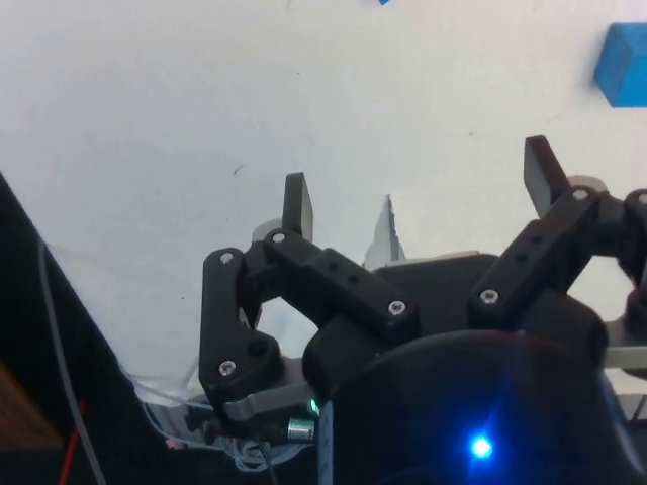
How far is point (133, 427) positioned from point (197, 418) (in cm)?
24.2

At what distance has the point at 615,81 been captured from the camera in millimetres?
492

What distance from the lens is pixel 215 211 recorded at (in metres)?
0.639

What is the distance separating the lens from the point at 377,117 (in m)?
0.559

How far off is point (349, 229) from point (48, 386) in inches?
27.58

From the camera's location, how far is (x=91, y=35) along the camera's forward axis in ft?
1.644

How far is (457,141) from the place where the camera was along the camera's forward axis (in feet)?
1.899

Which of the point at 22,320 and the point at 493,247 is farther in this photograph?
the point at 22,320

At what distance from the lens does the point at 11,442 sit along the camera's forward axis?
1.052m

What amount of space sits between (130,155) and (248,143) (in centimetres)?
11.3

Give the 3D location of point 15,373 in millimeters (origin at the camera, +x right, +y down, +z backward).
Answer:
(-501, 194, -1002)

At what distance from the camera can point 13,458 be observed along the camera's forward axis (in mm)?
1075

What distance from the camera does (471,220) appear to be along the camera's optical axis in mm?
651

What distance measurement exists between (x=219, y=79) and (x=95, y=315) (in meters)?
0.378

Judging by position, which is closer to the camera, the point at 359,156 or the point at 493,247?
the point at 359,156

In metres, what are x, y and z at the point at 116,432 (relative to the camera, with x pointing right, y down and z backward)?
(-0.373, 0.321, -1.107)

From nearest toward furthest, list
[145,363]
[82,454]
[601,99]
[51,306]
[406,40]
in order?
[406,40] < [601,99] < [51,306] < [145,363] < [82,454]

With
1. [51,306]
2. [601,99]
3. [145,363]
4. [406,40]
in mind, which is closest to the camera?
[406,40]

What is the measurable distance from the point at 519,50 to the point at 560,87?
0.184ft

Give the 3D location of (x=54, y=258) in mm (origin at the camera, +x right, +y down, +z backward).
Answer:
(-302, 5, -689)

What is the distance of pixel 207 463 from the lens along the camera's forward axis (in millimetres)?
1066

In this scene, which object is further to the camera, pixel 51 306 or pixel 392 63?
pixel 51 306

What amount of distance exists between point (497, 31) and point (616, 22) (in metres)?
0.094
